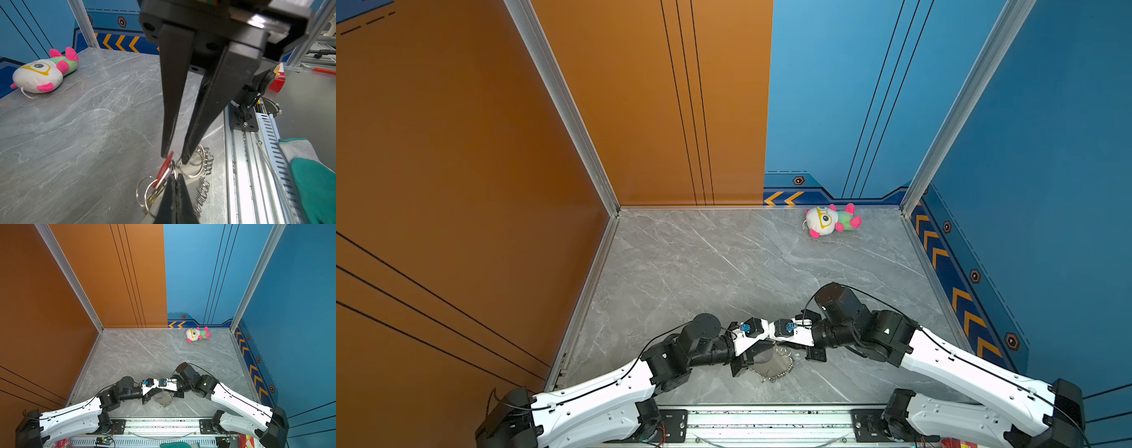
**Question:** how far to the teal glove at pixel (x=322, y=184) from gripper tips in each direction
Measure in inches.
**Answer:** right: 10.8; down: 5.2; forward: 3.4

